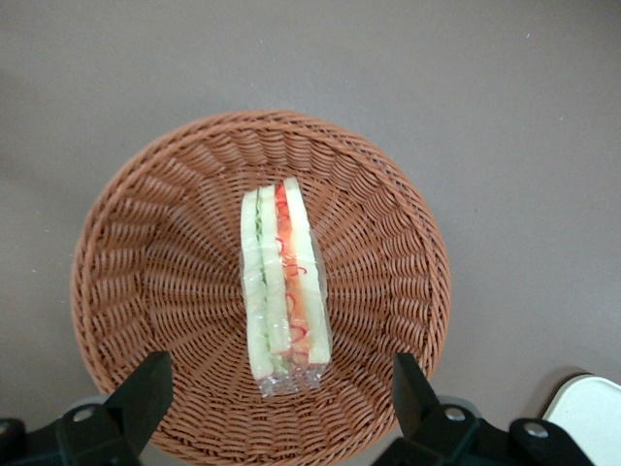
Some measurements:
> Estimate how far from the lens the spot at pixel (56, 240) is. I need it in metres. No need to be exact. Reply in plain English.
The depth of the spot at pixel (56, 240) is 0.33 m.
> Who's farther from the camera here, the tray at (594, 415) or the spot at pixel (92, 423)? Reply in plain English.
Between the tray at (594, 415) and the spot at pixel (92, 423), the object deeper in the scene is the tray at (594, 415).
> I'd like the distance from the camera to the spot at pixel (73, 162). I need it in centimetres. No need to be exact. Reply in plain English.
The spot at pixel (73, 162) lies at roughly 33 cm from the camera.
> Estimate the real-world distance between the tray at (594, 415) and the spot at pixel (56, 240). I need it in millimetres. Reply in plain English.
The 3D distance between the tray at (594, 415) and the spot at pixel (56, 240) comes to 536 mm.
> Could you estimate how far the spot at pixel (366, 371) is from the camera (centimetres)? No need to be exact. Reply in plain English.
In camera coordinates, the spot at pixel (366, 371) has a depth of 34 cm.
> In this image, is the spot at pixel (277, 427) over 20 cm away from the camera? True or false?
true
